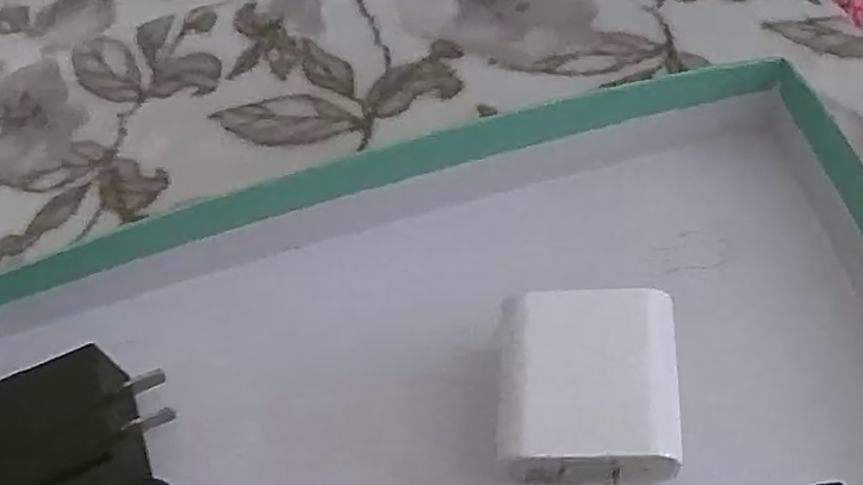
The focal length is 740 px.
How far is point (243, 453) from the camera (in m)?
0.19
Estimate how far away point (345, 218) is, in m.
0.22
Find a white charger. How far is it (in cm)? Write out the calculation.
Pixel: (590, 375)
Opposite edges: (499, 416), (680, 412)
Apparent span = sqrt((680 - 499)**2 + (416 - 412)**2) = 181 px
Actual span ~ 4.1 cm
Depth = focal length * actual span / apparent span = 740 * 4.1 / 181 = 16.8 cm
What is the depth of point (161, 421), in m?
0.20
